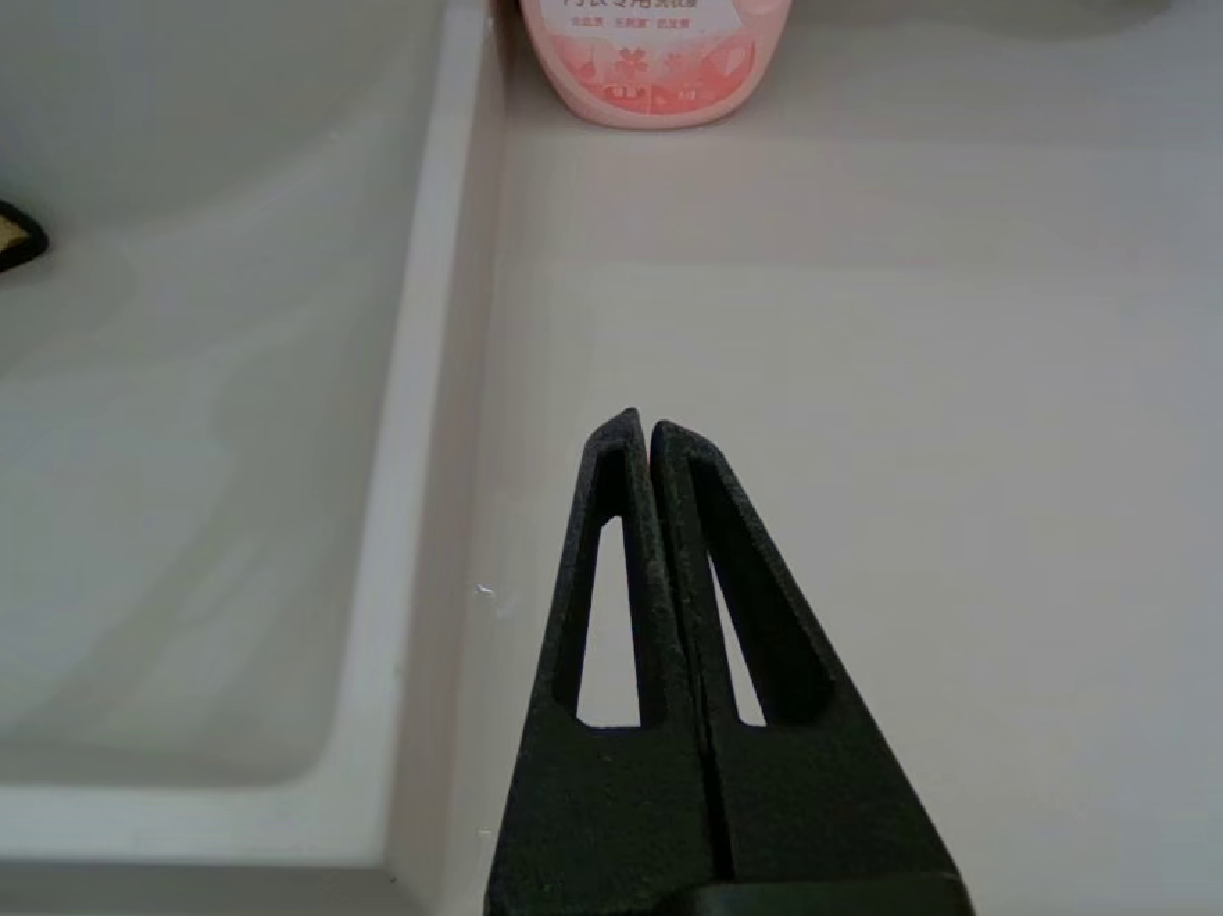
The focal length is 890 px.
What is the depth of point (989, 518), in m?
0.291
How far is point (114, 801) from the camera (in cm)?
19.8
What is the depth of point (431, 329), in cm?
26.9
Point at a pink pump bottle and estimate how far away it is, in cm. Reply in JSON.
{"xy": [657, 53], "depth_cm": 35.2}
